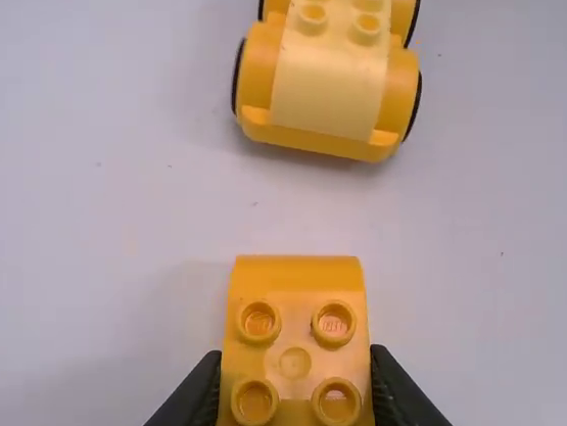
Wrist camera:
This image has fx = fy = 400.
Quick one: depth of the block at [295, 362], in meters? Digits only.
0.083
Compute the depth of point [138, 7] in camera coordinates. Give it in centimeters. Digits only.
17.6
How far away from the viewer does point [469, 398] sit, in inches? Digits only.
4.4
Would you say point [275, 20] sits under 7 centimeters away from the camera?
No
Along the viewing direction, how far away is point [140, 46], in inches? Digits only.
6.5
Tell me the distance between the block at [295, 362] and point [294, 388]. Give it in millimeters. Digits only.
5
